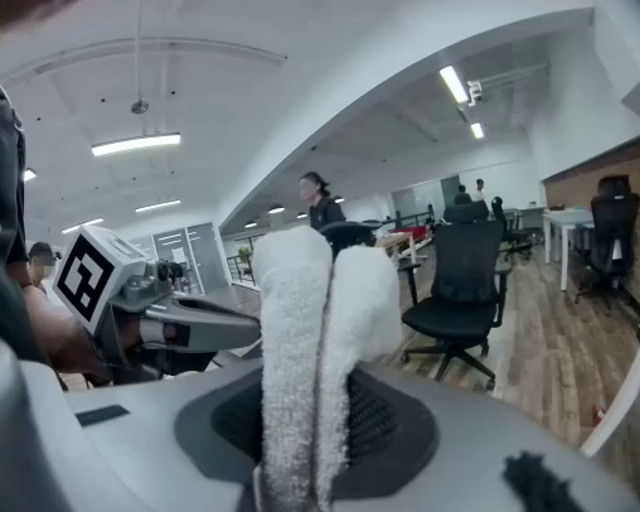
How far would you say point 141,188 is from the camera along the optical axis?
11.298 feet

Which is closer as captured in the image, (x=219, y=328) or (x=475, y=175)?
(x=219, y=328)

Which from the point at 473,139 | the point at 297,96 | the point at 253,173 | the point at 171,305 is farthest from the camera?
the point at 473,139

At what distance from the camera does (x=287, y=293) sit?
75mm

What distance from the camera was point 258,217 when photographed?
517.9 centimetres

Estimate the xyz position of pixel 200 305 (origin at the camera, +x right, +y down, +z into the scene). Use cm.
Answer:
(-12.6, 5.2, 17.8)

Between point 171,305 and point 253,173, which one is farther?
point 253,173

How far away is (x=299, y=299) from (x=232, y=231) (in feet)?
18.12

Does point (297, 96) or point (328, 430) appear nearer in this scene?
point (328, 430)

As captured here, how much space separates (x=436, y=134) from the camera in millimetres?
4682

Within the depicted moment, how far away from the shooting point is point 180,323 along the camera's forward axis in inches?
5.08

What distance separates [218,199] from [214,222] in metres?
0.69

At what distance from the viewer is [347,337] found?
0.07 metres

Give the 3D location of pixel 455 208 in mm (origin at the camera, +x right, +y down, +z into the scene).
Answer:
(1046, -371, 1290)

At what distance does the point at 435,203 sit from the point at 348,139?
2.92 meters

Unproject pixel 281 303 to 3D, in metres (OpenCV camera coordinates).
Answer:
(-0.015, 0.019, 0.074)

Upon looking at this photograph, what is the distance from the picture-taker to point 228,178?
170.05 inches

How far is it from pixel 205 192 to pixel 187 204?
0.66m

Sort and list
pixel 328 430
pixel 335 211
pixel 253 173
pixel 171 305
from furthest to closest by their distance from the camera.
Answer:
1. pixel 253 173
2. pixel 335 211
3. pixel 171 305
4. pixel 328 430

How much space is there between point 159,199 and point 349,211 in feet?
18.29

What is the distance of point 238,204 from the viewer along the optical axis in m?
4.30

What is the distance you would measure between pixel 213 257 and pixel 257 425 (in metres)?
5.66

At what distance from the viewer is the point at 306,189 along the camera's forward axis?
1.49 m
